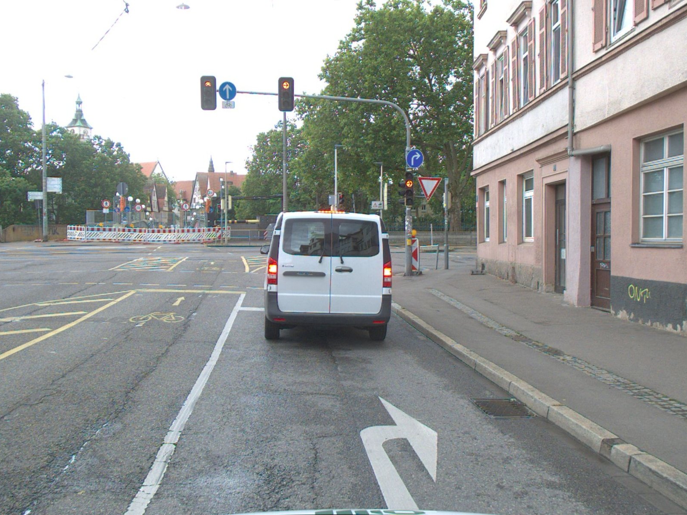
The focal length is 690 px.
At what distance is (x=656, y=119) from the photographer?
1165 centimetres

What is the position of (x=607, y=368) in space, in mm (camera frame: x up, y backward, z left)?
(-1238, -8200, -3104)

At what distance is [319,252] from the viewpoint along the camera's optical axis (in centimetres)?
967

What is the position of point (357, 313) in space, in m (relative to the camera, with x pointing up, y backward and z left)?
(-0.74, -9.75, -0.19)

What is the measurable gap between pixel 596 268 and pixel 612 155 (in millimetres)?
2295

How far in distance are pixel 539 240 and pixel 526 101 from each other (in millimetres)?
3878

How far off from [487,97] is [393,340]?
14377mm

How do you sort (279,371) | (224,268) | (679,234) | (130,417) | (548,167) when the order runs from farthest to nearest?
1. (224,268)
2. (548,167)
3. (679,234)
4. (279,371)
5. (130,417)

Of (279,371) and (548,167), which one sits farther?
(548,167)

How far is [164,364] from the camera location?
27.7ft

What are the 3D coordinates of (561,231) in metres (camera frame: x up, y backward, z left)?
(0.57, -16.37, -5.12)

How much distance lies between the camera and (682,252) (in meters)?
10.9

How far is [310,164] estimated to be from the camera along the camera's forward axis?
52525 millimetres

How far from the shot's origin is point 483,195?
24.5 metres

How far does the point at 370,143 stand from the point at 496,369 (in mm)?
39457

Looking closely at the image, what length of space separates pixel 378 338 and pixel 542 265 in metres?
8.14

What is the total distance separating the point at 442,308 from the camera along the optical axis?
46.7 ft

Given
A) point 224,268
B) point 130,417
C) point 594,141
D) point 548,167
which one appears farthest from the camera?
point 224,268

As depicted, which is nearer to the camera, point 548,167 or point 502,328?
point 502,328

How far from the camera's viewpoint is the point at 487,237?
24411 mm

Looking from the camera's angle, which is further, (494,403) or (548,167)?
(548,167)

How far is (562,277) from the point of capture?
1656cm

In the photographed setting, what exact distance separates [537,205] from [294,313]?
32.7 ft
